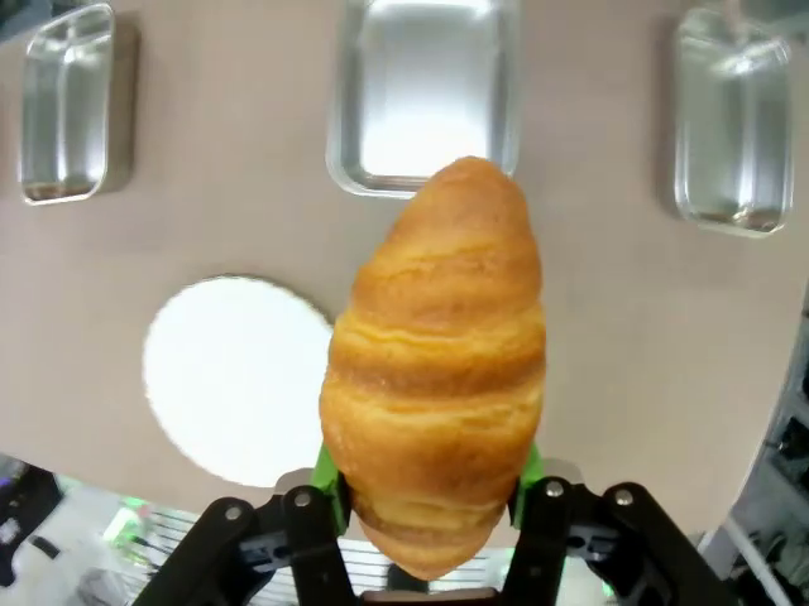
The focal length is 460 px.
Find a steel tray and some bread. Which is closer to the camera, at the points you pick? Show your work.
Steel tray: pixel (424, 95), depth ≈ 34.3 cm
Bread: pixel (436, 366), depth ≈ 9.9 cm
Compare the depths: 9.9 < 34.3
Closer to the camera: bread
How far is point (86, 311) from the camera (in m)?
0.416
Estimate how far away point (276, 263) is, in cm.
39.0
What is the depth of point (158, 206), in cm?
38.1
